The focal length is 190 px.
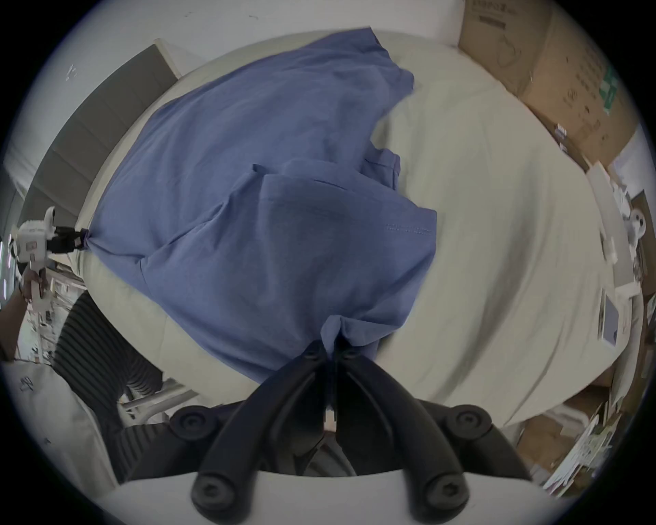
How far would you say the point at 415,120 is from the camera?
0.517 ft

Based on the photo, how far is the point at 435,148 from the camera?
0.145 m

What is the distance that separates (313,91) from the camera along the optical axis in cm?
18.0

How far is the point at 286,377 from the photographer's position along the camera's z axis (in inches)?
2.79

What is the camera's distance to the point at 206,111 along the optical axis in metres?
0.185

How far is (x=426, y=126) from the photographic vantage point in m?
0.153

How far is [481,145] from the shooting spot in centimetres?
14.1

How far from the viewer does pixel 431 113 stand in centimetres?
15.9

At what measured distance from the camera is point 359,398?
66mm

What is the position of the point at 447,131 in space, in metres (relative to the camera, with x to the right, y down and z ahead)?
(0.126, -0.139, 0.149)
